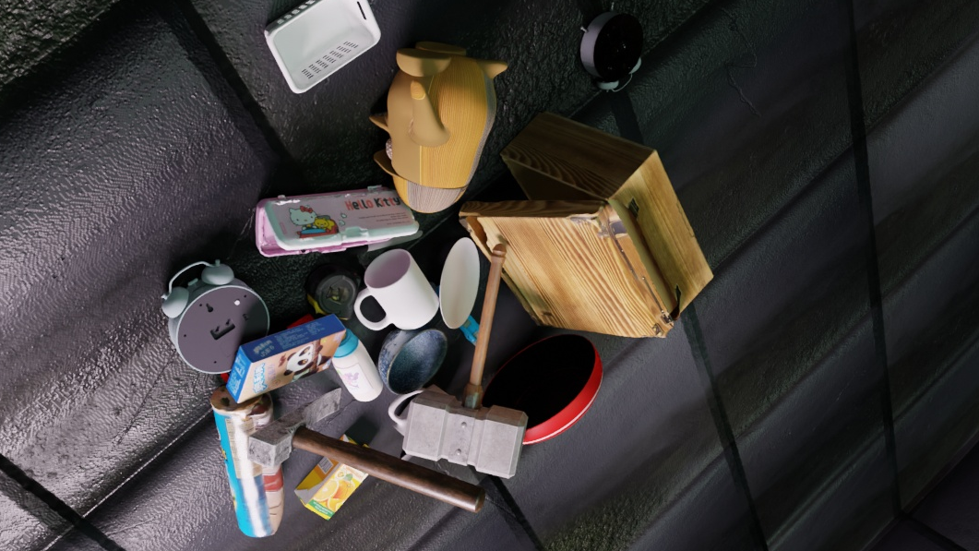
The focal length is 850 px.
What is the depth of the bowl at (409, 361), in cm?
124.4
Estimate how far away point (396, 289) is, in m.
1.153
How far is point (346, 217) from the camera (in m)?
1.036
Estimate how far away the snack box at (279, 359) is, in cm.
111.5
